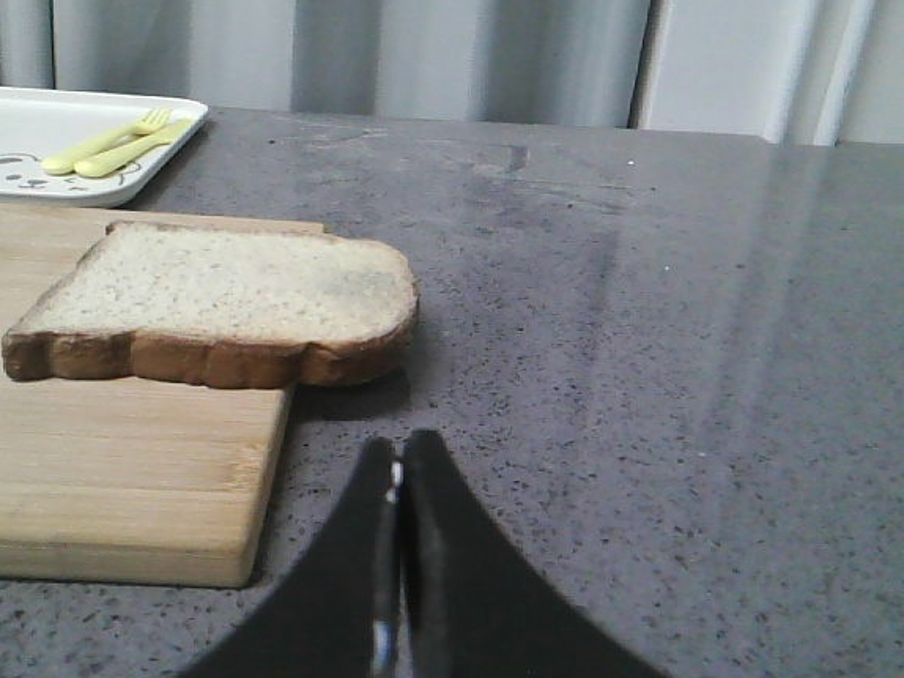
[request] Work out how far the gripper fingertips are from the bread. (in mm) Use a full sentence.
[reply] The gap from the gripper tips to the bread is around 185 mm.
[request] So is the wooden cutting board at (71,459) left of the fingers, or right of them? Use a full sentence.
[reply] Horizontally, the wooden cutting board is offset from the gripper to the left.
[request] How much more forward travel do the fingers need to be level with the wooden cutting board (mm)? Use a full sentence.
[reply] Along the gripper's pointing direction, the wooden cutting board lies ahead of the fingertips by 97 mm.
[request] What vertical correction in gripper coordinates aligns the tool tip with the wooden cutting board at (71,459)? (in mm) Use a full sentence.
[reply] The up/down offset of the wooden cutting board at (71,459) from the tool axis, in the gripper's own frame, is 58 mm down.
